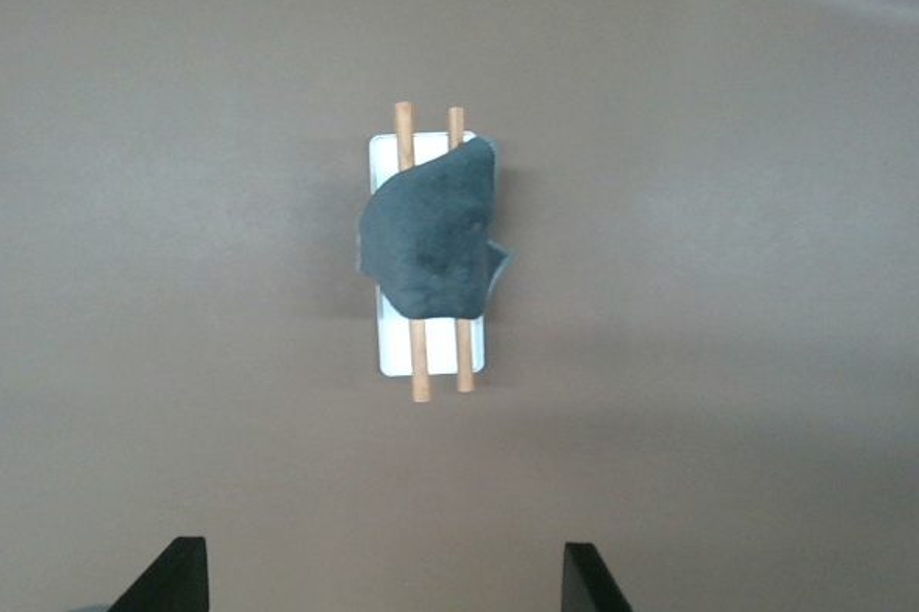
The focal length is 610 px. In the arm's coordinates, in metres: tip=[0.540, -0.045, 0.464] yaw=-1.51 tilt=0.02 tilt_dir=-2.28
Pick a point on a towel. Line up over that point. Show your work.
Towel: at (429, 248)
Going straight down, the gripper lands at: (408, 361)
Error right in the picture ≈ 0.021 m
Error up in the picture ≈ 0.107 m
Picture right, in the arm's axes = (cos(yaw), sin(yaw)) = (cos(-1.51), sin(-1.51)) = (0.061, -0.998)
Picture up, in the arm's axes = (-sin(yaw), cos(yaw)) = (0.998, 0.061)
Move = error right · picture right + error up · picture up = 0.021 · (0.061, -0.998) + 0.107 · (0.998, 0.061) = (0.108, -0.014) m
New position = tip + move = (0.540, -0.045) + (0.108, -0.014) = (0.648, -0.059) m
Length of the move = √(0.108² + (-0.014)²) = 0.109 m
Lined up to begin with (within 0.02 m)? 0.109 ≥ 0.02, so no
